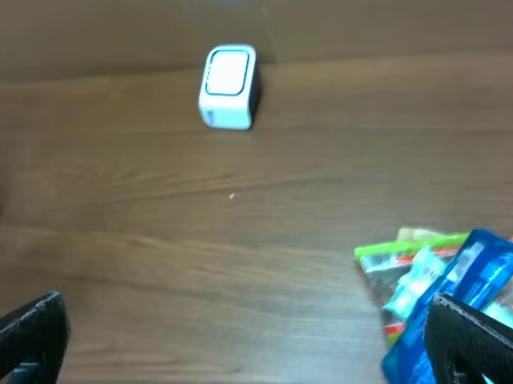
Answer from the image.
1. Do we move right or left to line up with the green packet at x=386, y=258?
Right.
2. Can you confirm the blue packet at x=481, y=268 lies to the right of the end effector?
Yes.
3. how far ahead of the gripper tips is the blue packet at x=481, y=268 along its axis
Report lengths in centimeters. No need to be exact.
22 cm.
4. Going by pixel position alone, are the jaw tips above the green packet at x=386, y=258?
No.
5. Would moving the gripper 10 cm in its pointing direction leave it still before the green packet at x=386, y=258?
Yes.
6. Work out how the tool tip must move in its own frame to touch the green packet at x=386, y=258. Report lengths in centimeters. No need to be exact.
Right by 17 cm, down by 20 cm, forward by 29 cm.
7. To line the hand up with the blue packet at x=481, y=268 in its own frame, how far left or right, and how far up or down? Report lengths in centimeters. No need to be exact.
Right by 23 cm, down by 16 cm.
